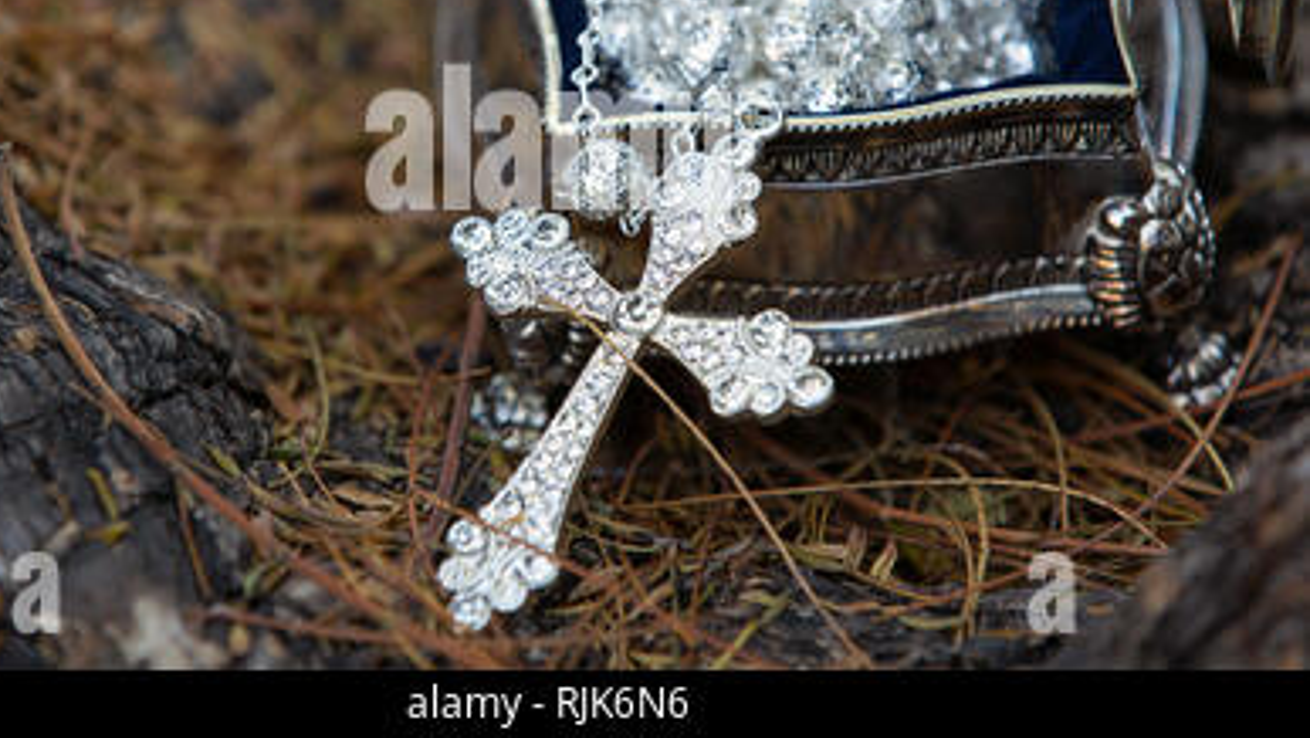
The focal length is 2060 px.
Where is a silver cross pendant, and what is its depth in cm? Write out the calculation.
Location: (627, 326)
Endpoints: (451, 607), (756, 140)
Span in the image = √((756 - 451)² + (607 - 140)²) = 558 px
Physical span ≈ 6.0 cm
Depth = focal length × physical span / span in the image = 2060 × 6.0 / 558 = 22.2 cm
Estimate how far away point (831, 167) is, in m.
0.23
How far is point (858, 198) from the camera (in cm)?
22.7
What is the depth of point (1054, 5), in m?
0.25
